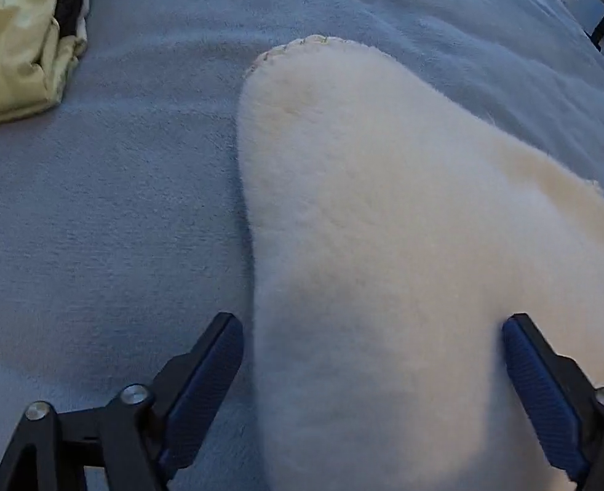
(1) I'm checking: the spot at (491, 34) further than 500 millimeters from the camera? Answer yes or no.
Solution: no
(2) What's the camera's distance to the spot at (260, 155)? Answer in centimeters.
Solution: 15.6 centimeters
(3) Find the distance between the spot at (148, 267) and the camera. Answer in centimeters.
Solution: 16.4 centimeters
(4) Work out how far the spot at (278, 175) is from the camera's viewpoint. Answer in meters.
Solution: 0.148 meters
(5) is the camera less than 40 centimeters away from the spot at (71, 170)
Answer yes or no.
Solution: yes
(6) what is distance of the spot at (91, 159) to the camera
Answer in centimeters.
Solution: 17.6 centimeters
